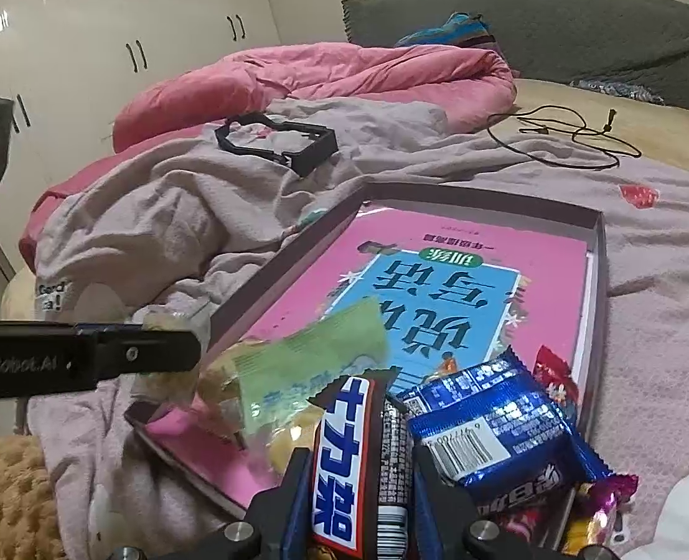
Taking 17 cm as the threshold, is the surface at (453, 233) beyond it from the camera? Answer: Yes
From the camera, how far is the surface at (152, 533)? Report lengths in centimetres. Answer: Roughly 14.7 cm
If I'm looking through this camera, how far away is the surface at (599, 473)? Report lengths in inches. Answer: Roughly 3.9 in
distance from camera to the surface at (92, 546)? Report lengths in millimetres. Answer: Roughly 164 mm
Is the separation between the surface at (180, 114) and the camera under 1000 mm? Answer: Yes
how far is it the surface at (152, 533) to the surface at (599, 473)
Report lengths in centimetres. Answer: Roughly 20.9 cm
